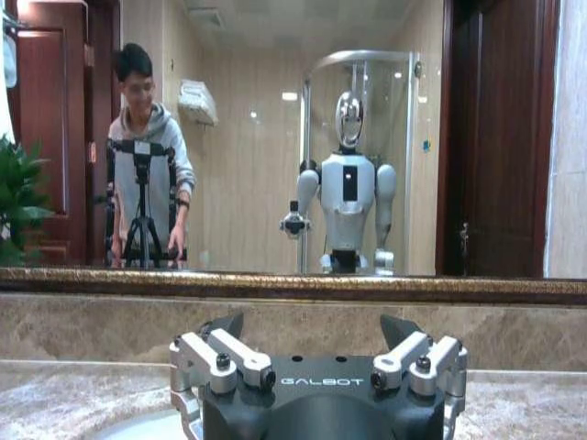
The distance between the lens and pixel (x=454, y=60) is 6.0 feet.
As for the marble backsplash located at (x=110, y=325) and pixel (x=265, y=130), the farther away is pixel (x=265, y=130).
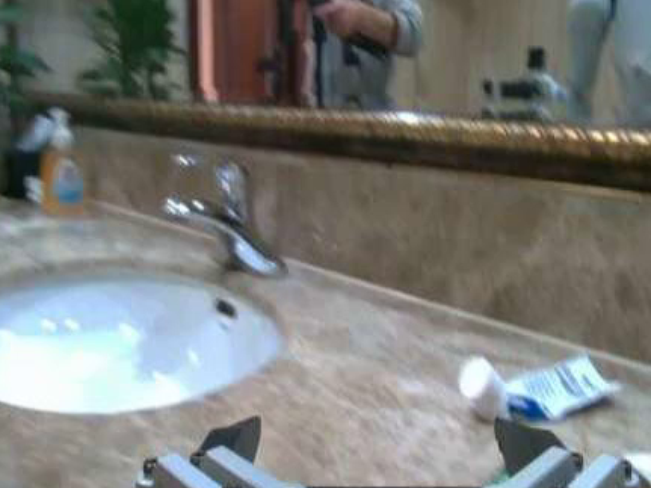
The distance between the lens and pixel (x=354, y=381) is 1.5 feet.
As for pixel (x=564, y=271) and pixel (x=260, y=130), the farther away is pixel (x=260, y=130).
